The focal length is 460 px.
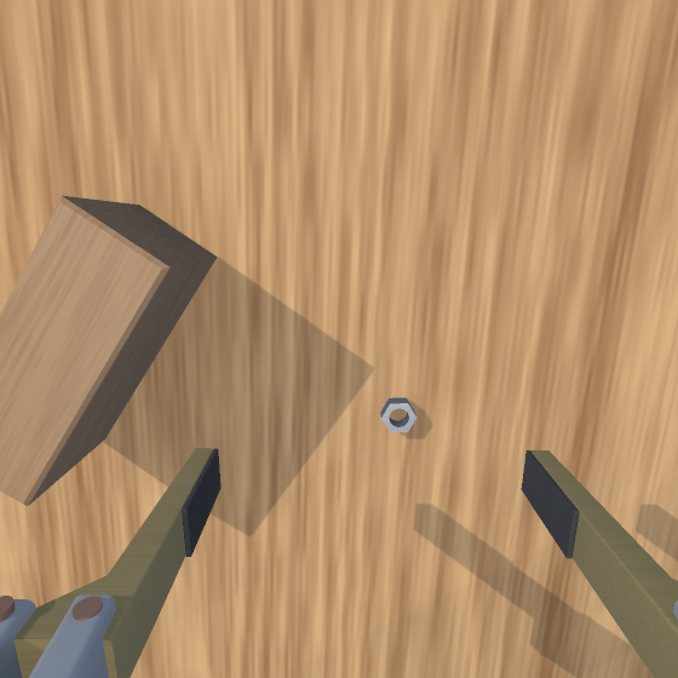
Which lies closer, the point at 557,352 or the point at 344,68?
the point at 344,68

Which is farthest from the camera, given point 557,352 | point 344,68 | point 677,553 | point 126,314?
point 677,553

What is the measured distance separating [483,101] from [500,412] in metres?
0.123

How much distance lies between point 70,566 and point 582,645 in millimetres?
250

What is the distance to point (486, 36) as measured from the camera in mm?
166

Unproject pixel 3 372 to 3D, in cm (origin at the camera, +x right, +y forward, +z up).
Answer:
(-10.3, 14.1, -1.0)

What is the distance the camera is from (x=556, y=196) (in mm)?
178

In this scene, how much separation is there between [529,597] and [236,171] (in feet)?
0.761

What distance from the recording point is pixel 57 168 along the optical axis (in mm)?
178

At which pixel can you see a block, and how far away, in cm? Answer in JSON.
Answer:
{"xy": [85, 332], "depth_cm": 13.8}

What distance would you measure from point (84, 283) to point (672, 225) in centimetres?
21.1

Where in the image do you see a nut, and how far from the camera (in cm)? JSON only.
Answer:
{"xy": [398, 424], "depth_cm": 19.6}

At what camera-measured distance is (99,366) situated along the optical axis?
14.0 cm

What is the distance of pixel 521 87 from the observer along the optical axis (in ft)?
0.555

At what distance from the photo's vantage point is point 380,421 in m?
0.200

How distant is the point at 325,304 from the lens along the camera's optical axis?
0.620 ft

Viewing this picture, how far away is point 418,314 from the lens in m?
0.189

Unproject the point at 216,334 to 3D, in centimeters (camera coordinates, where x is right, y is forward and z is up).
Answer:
(-5.1, 19.3, 0.2)

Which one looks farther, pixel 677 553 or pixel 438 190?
pixel 677 553
